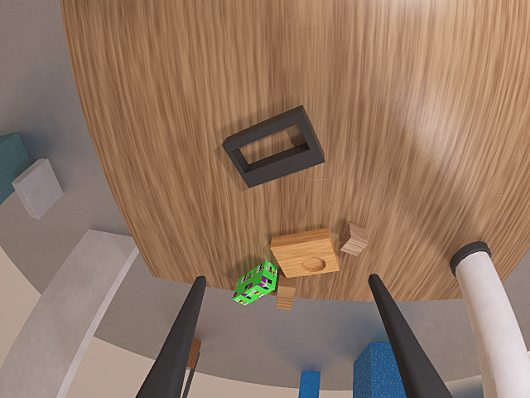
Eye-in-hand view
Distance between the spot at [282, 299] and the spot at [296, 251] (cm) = 13.4
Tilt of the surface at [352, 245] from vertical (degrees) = 89
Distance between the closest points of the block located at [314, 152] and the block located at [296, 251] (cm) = 11.7
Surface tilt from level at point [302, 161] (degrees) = 0
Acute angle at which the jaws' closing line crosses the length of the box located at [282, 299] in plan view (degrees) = 88
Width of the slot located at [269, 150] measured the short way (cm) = 3.5
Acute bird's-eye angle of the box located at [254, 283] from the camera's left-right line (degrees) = 53
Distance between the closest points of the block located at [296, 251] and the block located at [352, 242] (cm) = 1.2
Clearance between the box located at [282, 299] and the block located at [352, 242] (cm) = 12.2
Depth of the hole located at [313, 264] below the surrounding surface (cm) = 1.0
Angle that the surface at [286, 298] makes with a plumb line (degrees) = 90
